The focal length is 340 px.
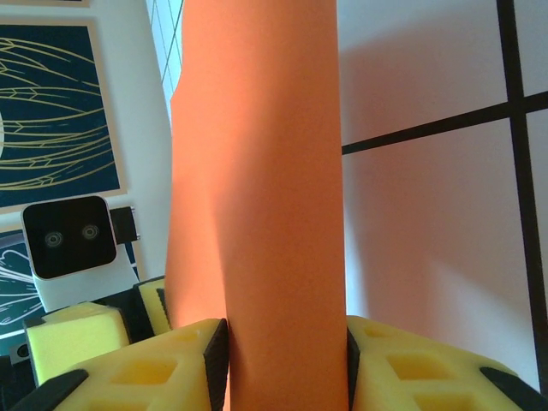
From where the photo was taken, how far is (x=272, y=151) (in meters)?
0.065

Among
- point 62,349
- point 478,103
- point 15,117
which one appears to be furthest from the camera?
point 15,117

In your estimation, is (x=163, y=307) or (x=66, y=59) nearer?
(x=163, y=307)

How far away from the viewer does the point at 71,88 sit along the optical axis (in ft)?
2.011

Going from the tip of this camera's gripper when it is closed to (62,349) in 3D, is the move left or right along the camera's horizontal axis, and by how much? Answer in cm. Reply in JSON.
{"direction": "left", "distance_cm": 7.5}

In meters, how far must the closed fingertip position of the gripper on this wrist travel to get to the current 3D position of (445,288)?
0.062

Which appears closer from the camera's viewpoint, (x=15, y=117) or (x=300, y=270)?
(x=300, y=270)

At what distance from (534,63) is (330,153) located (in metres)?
0.057

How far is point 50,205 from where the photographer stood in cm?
18.6

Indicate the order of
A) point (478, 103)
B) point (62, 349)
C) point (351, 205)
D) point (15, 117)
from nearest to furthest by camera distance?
point (478, 103) < point (62, 349) < point (351, 205) < point (15, 117)

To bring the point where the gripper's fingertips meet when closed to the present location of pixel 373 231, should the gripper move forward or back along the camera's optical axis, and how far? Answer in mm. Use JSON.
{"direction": "forward", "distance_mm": 53}

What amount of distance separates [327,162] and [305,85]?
1.5cm

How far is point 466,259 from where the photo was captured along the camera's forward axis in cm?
10.6

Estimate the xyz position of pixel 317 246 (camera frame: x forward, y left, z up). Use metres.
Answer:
(0.066, -0.009, -0.007)

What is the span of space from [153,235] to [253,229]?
0.637 m

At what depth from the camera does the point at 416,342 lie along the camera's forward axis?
0.073 meters

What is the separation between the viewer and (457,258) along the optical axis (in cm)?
10.9

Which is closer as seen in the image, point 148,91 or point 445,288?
point 445,288

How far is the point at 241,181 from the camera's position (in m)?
0.068

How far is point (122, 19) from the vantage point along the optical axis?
64.0cm

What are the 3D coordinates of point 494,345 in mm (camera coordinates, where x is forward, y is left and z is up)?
(103, -68, -42)

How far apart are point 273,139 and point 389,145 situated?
0.252ft

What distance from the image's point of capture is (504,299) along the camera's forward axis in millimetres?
97

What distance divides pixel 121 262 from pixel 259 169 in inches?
6.44

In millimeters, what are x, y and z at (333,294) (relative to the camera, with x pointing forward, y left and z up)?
(68, -12, -17)

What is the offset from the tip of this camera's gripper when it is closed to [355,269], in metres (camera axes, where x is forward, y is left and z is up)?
(0.071, -0.038, 0.005)
